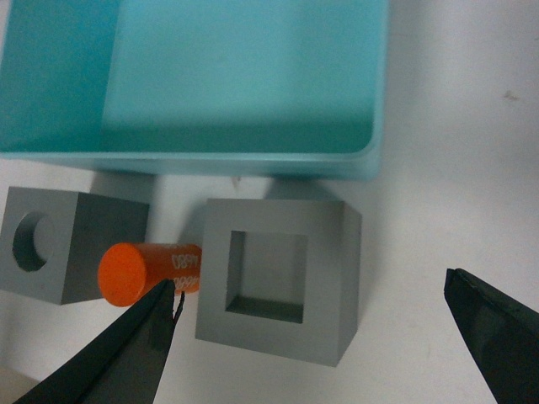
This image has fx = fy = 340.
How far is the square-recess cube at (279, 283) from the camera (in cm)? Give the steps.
Real size ≈ 8.7 cm
Edge pixels: (274, 354), (286, 200)
Size in the image = √((286 - 274)² + (354 - 200)²) = 154 px
Distance from the camera = focal length · real size / size in the image = 340 · 8.7 / 154 = 19.2 cm
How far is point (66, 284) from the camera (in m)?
0.26
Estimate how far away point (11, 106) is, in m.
0.29
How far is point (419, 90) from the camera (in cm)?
25.7
